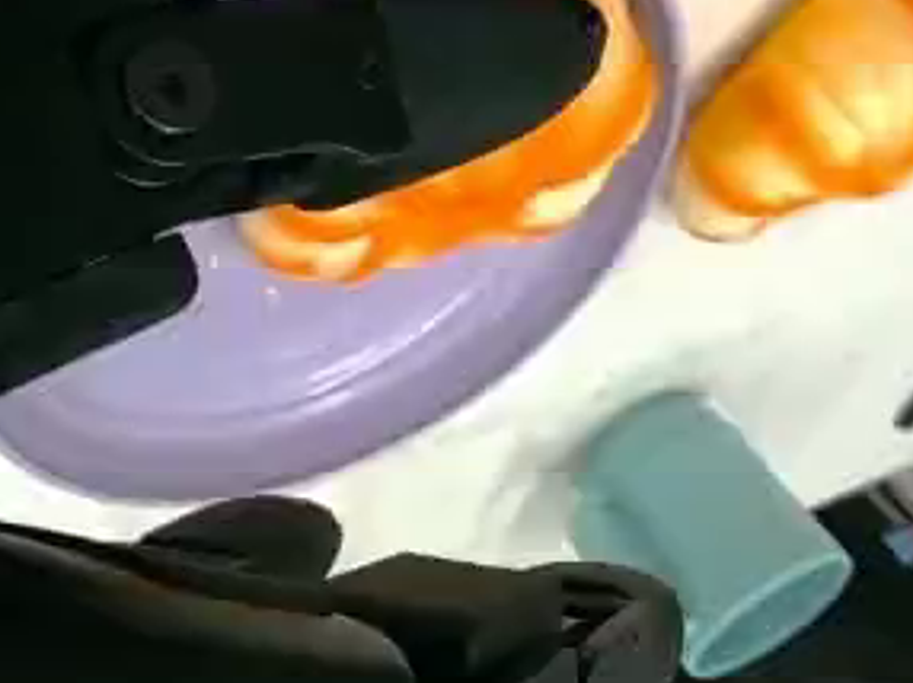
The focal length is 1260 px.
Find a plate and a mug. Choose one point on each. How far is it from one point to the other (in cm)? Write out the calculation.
Plate: pixel (247, 406), depth: about 35.6 cm
Mug: pixel (707, 531), depth: about 49.2 cm
Gap in the image plane: about 16.8 cm
Depth gap = 49.2 - 35.6 = 13.6 cm
Straight-line distance = sqrt(gap in the image plane^2 + depth gap^2) = sqrt(16.8^2 + 13.6^2) = 21.6 cm
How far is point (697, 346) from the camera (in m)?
0.501
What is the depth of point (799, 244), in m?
0.482
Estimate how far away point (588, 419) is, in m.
0.503
